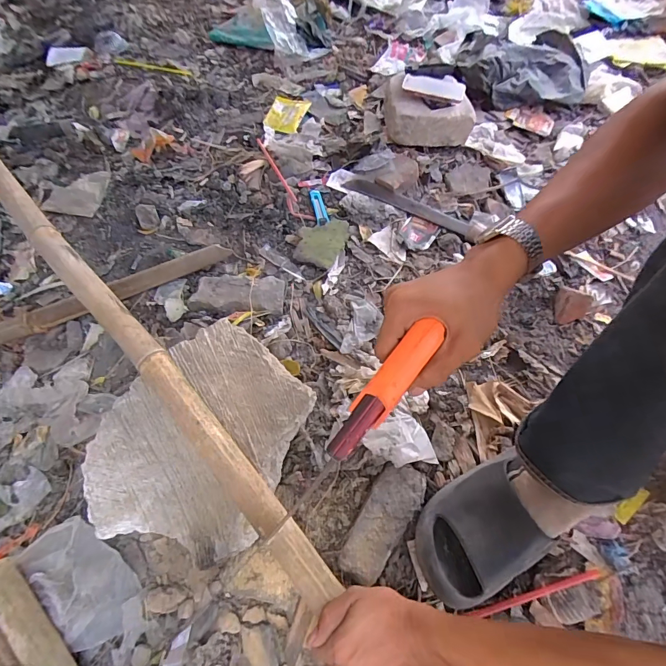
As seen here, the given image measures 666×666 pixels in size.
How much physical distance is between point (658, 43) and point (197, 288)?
1401 mm

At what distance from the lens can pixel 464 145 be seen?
901 millimetres

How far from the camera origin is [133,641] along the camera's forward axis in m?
0.48

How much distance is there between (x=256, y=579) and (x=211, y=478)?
0.14m

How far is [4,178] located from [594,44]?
147.6cm

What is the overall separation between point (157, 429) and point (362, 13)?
4.372 ft

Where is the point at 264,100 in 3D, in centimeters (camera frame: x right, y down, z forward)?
(-18.0, -61.2, 102.6)

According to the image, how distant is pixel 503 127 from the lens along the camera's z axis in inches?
37.78

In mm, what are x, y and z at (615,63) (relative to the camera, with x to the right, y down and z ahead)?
(771, -736, 1066)

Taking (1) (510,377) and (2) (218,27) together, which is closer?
(1) (510,377)

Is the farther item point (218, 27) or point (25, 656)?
point (218, 27)

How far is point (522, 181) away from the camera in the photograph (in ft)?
2.80

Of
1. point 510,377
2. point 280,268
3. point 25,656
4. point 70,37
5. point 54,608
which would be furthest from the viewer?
point 70,37

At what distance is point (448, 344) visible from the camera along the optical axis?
0.31 m

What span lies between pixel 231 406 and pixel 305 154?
2.013 feet

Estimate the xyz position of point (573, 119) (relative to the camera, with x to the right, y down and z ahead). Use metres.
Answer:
(0.597, -0.531, 0.970)

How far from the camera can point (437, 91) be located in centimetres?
84.5

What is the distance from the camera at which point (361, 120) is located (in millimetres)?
965

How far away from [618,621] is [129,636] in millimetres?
585

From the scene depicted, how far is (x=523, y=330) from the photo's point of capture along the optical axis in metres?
0.66

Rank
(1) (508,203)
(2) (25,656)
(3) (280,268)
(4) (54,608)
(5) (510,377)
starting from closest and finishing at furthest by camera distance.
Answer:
(2) (25,656) < (4) (54,608) < (5) (510,377) < (3) (280,268) < (1) (508,203)

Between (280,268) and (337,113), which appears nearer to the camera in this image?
(280,268)

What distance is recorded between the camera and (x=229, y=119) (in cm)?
96.8
